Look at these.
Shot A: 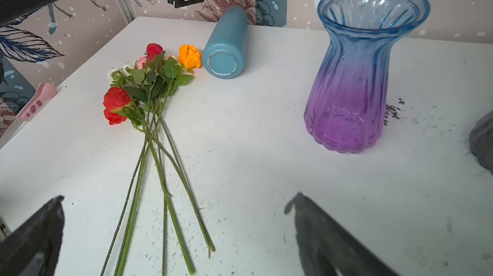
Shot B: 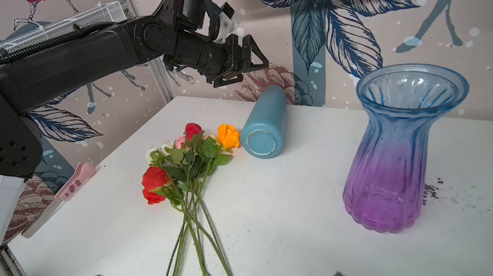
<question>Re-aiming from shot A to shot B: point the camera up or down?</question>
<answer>up</answer>
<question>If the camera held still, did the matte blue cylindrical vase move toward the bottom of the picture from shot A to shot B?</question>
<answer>yes</answer>
